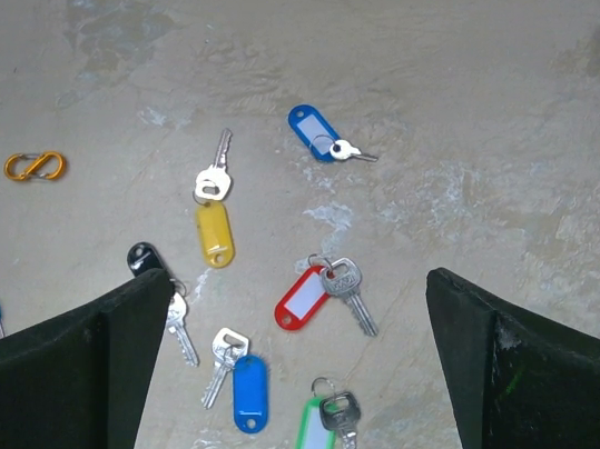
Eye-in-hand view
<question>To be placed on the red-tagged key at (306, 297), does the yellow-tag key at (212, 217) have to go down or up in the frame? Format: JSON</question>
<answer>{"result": "down"}</answer>
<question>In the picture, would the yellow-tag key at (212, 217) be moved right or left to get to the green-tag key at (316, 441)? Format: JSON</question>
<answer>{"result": "right"}</answer>
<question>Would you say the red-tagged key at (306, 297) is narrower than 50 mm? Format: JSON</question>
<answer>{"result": true}</answer>
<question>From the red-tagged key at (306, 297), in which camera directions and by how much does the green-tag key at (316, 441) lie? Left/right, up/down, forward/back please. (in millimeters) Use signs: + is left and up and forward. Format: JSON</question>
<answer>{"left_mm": -6, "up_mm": -87, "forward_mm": -17}</answer>
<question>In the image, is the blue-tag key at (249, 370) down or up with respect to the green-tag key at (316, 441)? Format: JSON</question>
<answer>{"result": "up"}</answer>
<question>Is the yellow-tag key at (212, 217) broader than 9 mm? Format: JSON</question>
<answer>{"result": true}</answer>
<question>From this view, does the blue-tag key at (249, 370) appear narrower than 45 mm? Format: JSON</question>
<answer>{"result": true}</answer>
